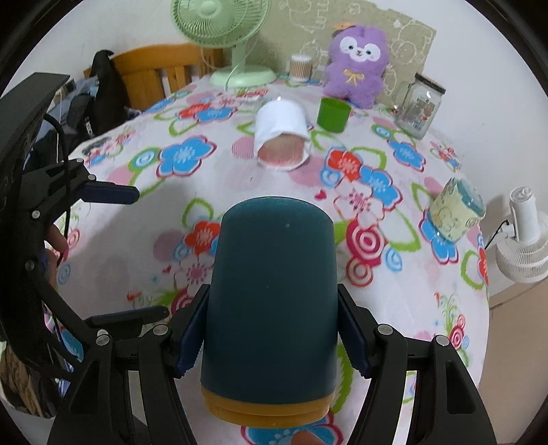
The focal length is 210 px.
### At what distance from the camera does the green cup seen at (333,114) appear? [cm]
28.2 centimeters

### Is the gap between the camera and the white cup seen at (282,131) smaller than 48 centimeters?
yes

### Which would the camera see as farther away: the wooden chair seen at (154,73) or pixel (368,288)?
the wooden chair seen at (154,73)

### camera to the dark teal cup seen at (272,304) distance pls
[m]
0.078 meters

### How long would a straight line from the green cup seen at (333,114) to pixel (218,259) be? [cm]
29.5 centimeters

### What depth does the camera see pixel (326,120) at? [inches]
11.6 inches

